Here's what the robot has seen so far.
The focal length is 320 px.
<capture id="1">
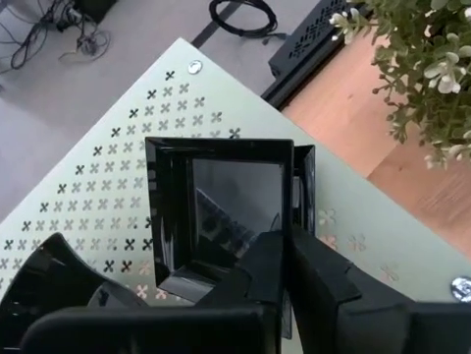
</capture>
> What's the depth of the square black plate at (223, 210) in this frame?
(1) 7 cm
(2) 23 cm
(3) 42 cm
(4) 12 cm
4
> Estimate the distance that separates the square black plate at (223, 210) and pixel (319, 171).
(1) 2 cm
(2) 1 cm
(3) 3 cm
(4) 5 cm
4
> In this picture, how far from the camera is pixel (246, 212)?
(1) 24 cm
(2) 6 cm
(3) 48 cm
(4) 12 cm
4
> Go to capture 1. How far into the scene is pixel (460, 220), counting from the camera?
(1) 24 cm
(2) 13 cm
1
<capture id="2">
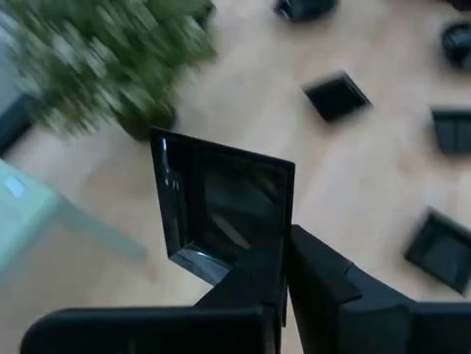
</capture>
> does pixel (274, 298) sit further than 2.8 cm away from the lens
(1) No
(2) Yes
2
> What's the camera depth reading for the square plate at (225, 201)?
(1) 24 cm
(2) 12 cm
2
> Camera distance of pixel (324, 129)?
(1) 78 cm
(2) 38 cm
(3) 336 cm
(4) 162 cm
2
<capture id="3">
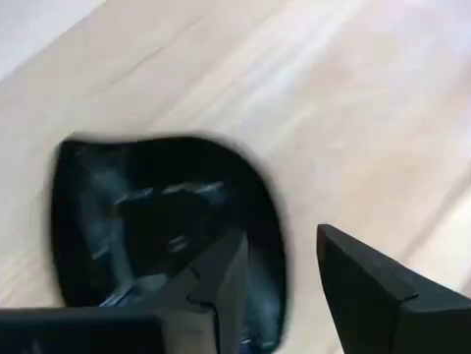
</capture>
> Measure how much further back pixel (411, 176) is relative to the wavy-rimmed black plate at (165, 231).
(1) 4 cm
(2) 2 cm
1
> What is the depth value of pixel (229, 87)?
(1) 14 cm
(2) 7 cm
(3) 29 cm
1
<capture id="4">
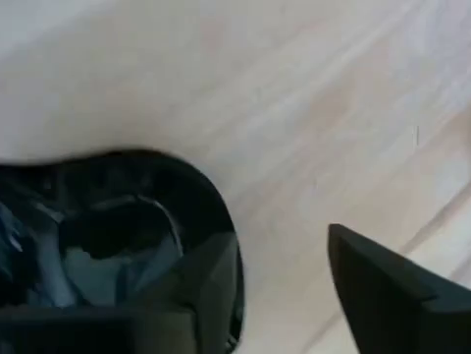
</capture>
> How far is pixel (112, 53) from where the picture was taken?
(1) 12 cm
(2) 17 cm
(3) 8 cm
1
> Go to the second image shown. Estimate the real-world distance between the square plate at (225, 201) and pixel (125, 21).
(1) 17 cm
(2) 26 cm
1
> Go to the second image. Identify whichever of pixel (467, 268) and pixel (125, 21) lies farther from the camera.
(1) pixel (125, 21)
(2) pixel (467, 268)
2
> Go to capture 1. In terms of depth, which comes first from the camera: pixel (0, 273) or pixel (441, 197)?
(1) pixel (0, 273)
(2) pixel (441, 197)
1
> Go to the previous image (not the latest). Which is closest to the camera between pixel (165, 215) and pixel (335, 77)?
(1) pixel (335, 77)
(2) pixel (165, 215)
2
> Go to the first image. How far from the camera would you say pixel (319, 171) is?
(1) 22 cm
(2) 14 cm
2
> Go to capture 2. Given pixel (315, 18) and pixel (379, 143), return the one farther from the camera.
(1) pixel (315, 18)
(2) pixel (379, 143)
1
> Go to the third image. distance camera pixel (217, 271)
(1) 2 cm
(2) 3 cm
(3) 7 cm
3
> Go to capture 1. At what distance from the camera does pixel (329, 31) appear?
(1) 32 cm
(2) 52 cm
1
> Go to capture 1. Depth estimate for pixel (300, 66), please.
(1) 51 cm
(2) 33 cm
2
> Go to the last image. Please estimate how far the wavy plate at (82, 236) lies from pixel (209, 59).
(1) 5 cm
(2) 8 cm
2
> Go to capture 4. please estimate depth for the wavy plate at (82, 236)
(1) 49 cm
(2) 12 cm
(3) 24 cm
2
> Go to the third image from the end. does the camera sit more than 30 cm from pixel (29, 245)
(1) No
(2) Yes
1
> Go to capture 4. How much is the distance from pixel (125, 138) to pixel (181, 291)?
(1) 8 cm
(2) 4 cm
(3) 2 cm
1
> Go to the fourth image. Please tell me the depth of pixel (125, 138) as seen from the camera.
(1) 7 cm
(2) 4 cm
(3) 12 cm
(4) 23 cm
3
